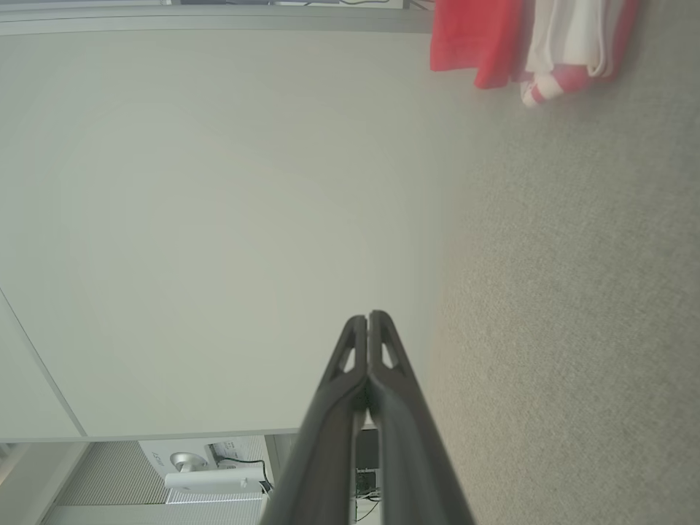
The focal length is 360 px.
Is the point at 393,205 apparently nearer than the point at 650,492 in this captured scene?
No

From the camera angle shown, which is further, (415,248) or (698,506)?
(415,248)

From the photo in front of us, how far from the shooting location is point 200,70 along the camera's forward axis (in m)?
0.63

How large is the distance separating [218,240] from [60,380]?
54.3cm

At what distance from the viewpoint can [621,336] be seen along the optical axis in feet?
0.46

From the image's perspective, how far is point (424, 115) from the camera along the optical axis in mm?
651

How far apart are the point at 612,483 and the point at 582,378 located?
0.05 m

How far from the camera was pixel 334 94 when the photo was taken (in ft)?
2.11

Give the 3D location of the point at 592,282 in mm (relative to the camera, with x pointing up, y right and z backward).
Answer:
(-9, 110, -157)

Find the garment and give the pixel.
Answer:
(483, 36)

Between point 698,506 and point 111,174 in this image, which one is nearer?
point 698,506

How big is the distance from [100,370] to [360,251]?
0.67 meters

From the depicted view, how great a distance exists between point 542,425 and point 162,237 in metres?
0.73

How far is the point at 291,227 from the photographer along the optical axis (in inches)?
28.49

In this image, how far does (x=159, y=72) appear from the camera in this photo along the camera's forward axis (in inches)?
24.89

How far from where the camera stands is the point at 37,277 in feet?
2.46

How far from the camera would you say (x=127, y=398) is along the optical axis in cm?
86.5

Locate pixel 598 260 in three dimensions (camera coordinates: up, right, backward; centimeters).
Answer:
(0.1, 11.0, -15.4)
